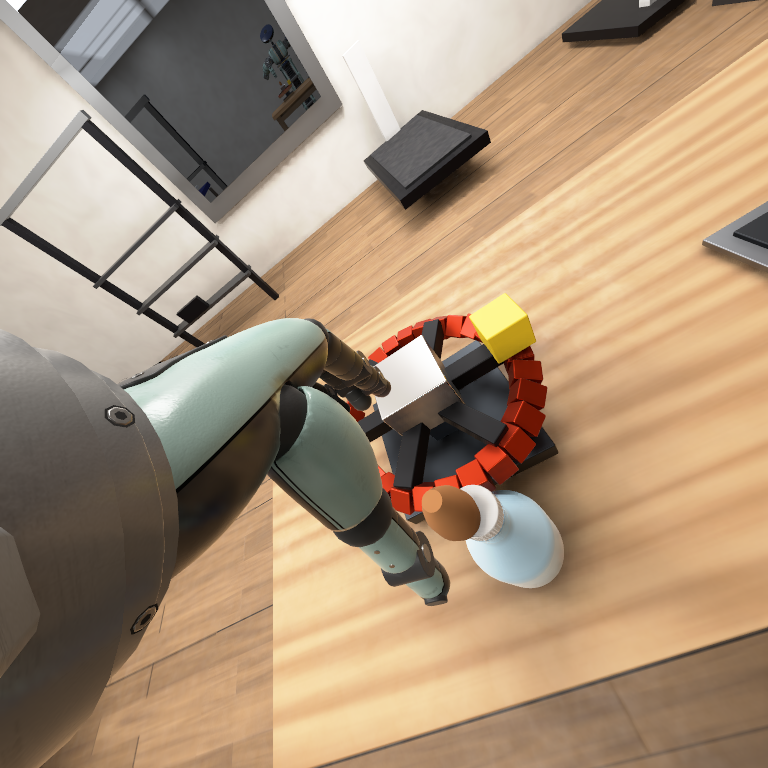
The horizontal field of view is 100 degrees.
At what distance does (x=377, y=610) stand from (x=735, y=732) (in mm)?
903

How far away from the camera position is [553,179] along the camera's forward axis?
6.276ft

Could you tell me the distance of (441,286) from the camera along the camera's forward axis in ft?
2.361

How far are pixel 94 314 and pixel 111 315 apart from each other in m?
0.161

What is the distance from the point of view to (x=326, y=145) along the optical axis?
3159 mm

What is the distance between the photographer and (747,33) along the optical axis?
1.679 m

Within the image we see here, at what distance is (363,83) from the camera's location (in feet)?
8.978

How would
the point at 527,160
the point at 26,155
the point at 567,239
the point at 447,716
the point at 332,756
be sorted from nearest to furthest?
the point at 447,716, the point at 332,756, the point at 567,239, the point at 527,160, the point at 26,155

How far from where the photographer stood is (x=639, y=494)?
1.159ft

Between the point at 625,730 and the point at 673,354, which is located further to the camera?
the point at 625,730

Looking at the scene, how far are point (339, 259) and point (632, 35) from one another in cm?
251.0

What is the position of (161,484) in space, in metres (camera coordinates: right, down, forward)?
(-0.036, 0.016, 0.052)

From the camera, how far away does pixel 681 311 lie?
0.426 m

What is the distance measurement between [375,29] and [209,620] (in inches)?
172.37

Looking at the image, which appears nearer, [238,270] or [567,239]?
[567,239]

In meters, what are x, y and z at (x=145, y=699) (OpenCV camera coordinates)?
(-1.161, 1.536, 1.560)

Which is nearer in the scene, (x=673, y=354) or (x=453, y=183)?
(x=673, y=354)

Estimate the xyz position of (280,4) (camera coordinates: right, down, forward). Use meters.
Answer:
(-0.793, -2.908, 2.456)

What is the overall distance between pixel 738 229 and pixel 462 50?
12.423 ft

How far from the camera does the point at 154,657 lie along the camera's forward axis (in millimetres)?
1668

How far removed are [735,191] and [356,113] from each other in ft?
11.584

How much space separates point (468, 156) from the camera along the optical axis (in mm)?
2199

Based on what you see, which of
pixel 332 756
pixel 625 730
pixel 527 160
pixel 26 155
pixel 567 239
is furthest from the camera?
pixel 26 155
